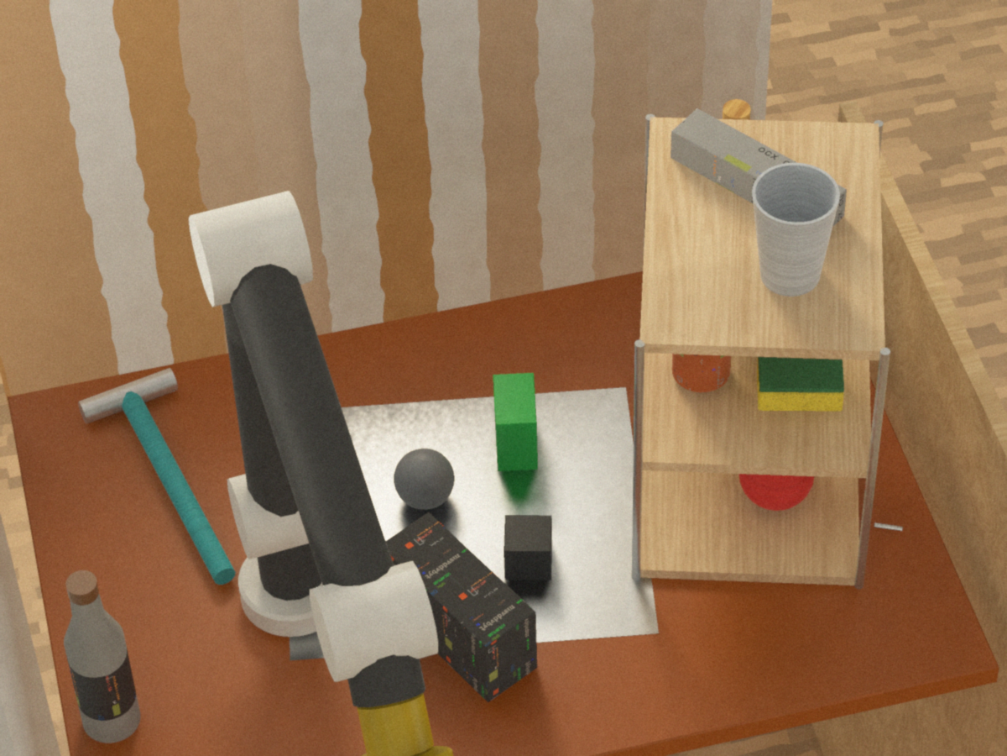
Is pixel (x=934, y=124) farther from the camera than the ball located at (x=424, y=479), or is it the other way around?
pixel (x=934, y=124)
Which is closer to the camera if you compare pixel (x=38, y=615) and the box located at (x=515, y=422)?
box located at (x=515, y=422)
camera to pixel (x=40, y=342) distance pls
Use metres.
3.51
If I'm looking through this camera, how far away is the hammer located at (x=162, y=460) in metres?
3.16
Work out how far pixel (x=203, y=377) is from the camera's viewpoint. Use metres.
3.27
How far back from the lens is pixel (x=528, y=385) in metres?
3.15
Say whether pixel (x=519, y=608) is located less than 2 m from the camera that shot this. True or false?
false
